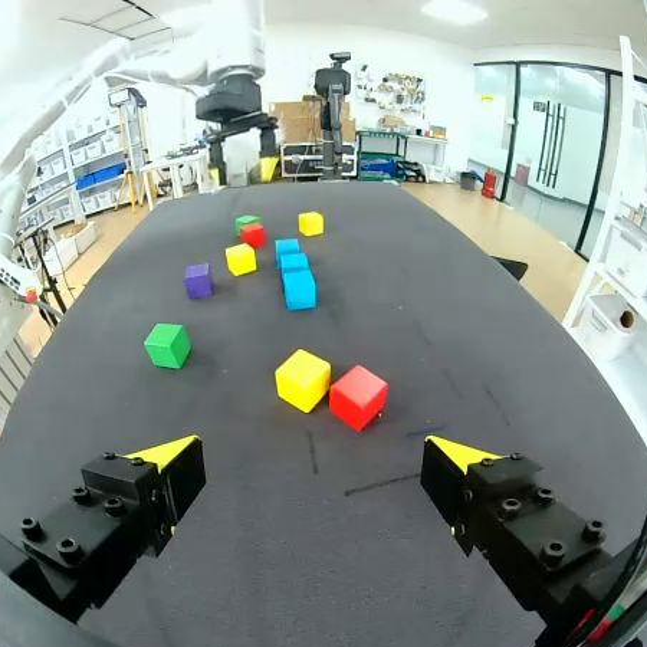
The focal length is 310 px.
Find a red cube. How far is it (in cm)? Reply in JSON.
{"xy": [358, 394], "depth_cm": 20.3}
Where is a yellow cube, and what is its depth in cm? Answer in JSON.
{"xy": [304, 377], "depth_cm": 21.5}
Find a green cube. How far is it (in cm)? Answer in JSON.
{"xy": [168, 341], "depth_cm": 24.3}
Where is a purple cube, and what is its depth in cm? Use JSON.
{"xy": [197, 279], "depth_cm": 33.0}
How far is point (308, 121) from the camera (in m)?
3.168
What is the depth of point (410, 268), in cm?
40.2
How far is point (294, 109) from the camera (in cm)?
308.4
